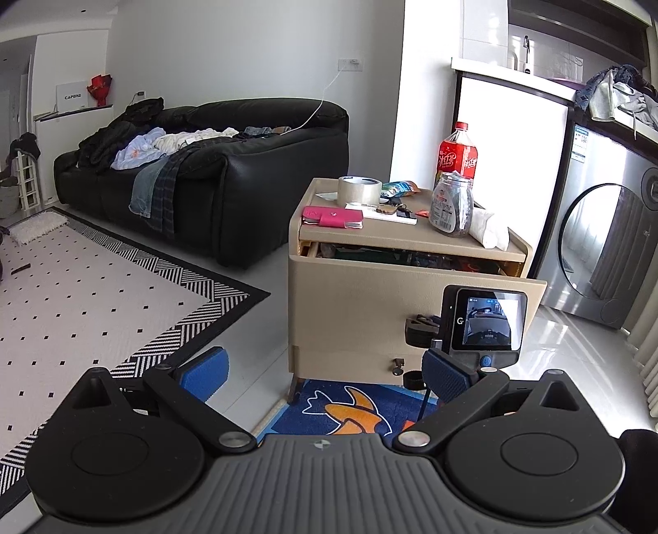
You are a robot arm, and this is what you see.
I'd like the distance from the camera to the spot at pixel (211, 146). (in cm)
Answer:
103.9 centimetres
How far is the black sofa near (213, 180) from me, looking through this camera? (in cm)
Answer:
102.6 centimetres
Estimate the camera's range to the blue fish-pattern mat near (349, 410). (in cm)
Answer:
69.3 centimetres
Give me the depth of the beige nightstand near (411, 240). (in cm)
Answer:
48.2 centimetres
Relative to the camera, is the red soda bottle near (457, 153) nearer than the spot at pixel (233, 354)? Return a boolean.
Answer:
true
